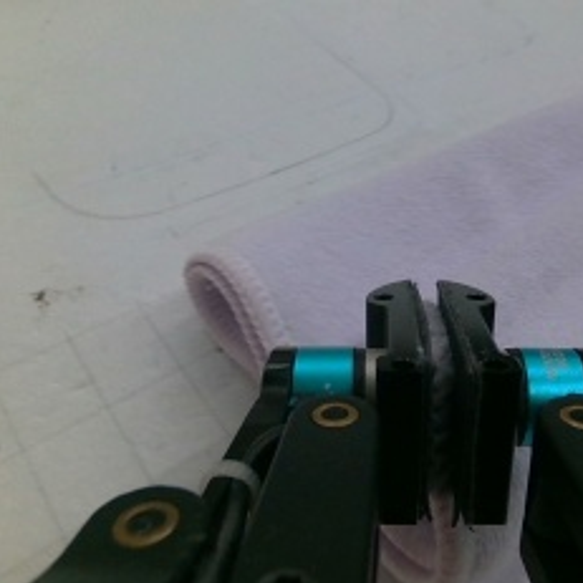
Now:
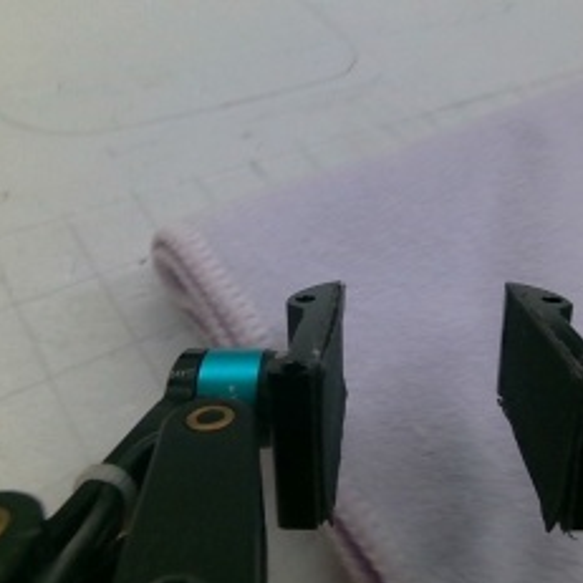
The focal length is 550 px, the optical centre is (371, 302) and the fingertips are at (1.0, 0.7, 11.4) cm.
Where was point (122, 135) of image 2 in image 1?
[180, 213]
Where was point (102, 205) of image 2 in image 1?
[172, 291]
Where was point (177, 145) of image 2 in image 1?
[234, 218]
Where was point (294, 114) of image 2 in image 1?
[341, 175]
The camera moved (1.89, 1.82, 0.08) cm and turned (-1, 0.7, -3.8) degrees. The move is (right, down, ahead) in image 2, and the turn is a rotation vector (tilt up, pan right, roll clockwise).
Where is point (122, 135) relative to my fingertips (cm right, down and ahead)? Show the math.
In image 1: (180, 213)
Lens distortion: small
With the camera's turn undone = (180, 213) rotated by (1, -0.7, 3.8) degrees = (179, 190)
Disparity in x = 179 - 122 = 57 px
Pixels from centre = 179 - 371 = -192 px
Depth = (focal length × move right - pixels from centre × move ahead) / disparity = (550 × 1.89 - (-192) × 0.08) / 57 = (1039.5 - (-15.36)) / 57 = 1054.86 / 57 = 18.5 cm
Right of the camera = (x - centre x) × depth / focal length = (122 - 371) × 18.5 / 550 = -8.4 cm
Down from the camera = (y - centre y) × depth / focal length = (135 - 302) × 18.5 / 550 = -5.6 cm
From the fingertips = (right, down, depth) - fingertips = (-8.4, -5.6, 18.5) - (1.0, 0.7, 11.4) = (-9.4, -6.3, 7.1) cm
Would the fingertips close on that exact spot? no
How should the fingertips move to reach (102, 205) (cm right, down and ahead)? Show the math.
In image 1: (172, 291)
Lens distortion: small
With the camera's turn undone = (172, 291) rotated by (1, -0.7, 3.8) degrees = (166, 268)
Disparity in x = 166 - 102 = 64 px
Pixels from centre = 166 - 371 = -205 px
Depth = (focal length × move right - pixels from centre × move ahead) / disparity = (550 × 1.89 - (-205) × 0.08) / 64 = (1039.5 - (-16.4)) / 64 = 1055.9 / 64 = 16.5 cm
Right of the camera = (x - centre x) × depth / focal length = (102 - 371) × 16.5 / 550 = -8.1 cm
Down from the camera = (y - centre y) × depth / focal length = (205 - 302) × 16.5 / 550 = -2.9 cm
From the fingertips = (right, down, depth) - fingertips = (-8.1, -2.9, 16.5) - (1.0, 0.7, 11.4) = (-9.1, -3.6, 5.1) cm
Would the fingertips close on that exact spot? no
